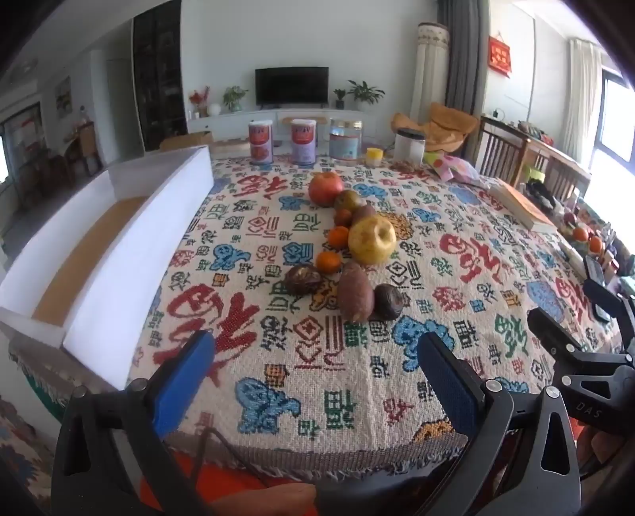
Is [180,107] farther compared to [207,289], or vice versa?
[180,107]

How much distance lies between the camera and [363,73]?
2.19 metres

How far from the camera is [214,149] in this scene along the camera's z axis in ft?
7.75

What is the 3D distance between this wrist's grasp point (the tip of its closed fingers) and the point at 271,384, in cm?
11.2

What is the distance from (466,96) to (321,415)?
2.89 m

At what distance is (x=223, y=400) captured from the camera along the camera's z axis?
18.6 centimetres

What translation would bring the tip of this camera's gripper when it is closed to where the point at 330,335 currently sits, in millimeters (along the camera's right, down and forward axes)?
(17, 40, 114)

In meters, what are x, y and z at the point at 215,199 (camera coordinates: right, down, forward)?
(-0.205, -0.131, 0.467)

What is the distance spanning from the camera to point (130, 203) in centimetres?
46.6

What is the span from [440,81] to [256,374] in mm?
3097

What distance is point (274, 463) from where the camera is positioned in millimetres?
152

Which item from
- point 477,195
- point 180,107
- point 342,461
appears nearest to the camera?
point 342,461

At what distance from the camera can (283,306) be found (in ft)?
0.89

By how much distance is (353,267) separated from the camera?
10.93 inches

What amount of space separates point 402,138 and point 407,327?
52.7 centimetres

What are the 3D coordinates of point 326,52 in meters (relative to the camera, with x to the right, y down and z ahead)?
(0.133, -2.414, 2.043)

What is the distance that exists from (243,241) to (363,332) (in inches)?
8.68

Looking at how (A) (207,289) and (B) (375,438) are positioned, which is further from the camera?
(A) (207,289)

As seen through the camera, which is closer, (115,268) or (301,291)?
(115,268)

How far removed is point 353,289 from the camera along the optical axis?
0.24 metres

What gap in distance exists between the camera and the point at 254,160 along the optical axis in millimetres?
606

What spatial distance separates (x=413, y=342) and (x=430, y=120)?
2630 millimetres

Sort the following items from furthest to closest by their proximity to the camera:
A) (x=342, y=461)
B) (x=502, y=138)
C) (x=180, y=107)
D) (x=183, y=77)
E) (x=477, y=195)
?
(x=180, y=107), (x=183, y=77), (x=502, y=138), (x=477, y=195), (x=342, y=461)

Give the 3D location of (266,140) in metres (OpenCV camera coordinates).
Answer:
(-0.123, -0.317, 0.570)

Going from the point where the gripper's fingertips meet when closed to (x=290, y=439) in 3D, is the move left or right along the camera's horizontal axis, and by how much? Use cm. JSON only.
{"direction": "left", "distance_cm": 2.0}

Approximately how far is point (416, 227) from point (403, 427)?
1.057 feet

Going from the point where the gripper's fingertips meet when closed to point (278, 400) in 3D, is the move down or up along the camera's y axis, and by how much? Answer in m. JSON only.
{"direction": "down", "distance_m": 0.087}
